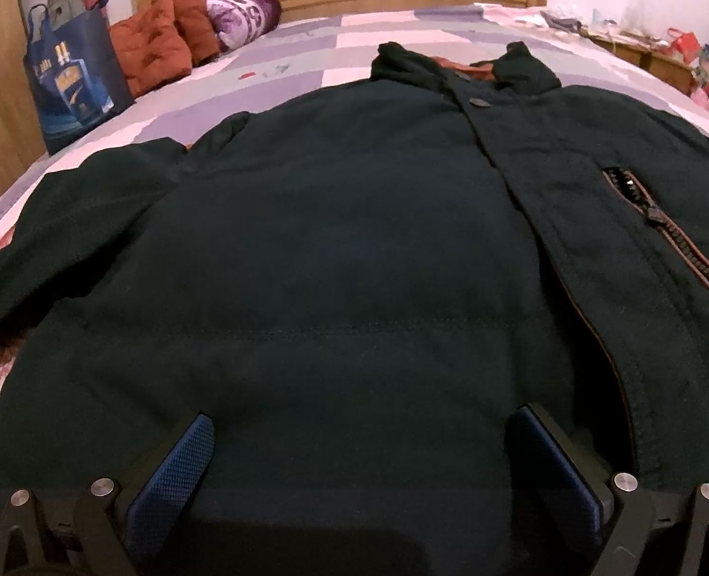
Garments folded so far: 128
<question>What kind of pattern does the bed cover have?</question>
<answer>Checks or large blocks of colour</answer>
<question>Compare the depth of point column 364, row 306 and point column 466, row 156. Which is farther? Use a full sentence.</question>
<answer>Of point column 364, row 306 and point column 466, row 156, the one sitting further away is point column 466, row 156.</answer>
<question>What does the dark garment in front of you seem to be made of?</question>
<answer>Woven fabric</answer>
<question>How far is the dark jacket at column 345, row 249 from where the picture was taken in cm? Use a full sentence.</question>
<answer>Along the camera's viewing axis, the dark jacket at column 345, row 249 is 12.3 cm out.</answer>
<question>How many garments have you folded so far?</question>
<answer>I have folded 128 garments so far.</answer>
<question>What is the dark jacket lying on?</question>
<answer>A bed</answer>
